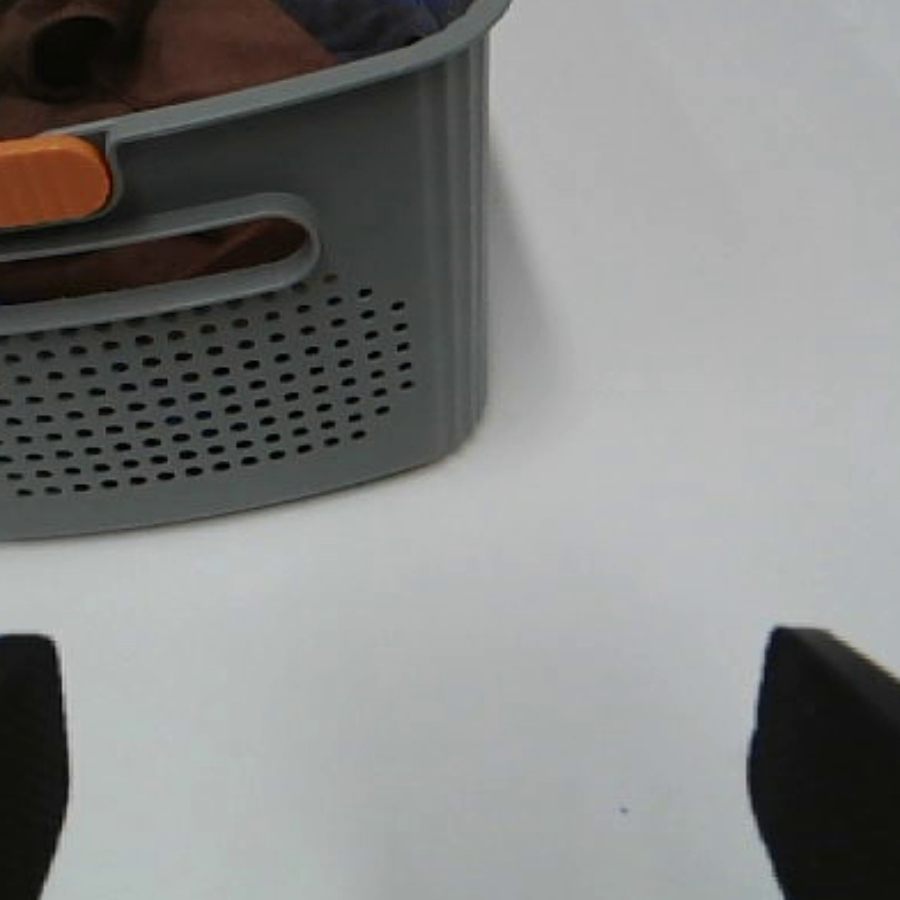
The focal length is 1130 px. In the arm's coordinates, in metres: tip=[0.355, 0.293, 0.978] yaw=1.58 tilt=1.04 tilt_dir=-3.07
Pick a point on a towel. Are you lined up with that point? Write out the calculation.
Towel: pixel (138, 40)
Spot straight below the gripper: below the picture
Gap right in the picture ≈ -0.117 m
Gap up in the picture ≈ 0.346 m
Picture right, in the arm's axes = (cos(yaw), sin(yaw)) = (cos(1.58), sin(1.58)) = (-0.009, 1.000)
Picture up, in the arm's axes = (-sin(yaw), cos(yaw)) = (-1.000, -0.009)
Move = gap right * picture right + gap up * picture up = -0.117 * (-0.009, 1.000) + 0.346 * (-1.000, -0.009) = (-0.345, -0.120) m
Goal = tip + move = (0.355, 0.293) + (-0.345, -0.120) = (0.010, 0.173) m
Length of the move = sqrt((-0.345)^2 + (-0.120)^2) = 0.365 m
Lined up (within 0.02 m)? 0.365 >= 0.02, so no
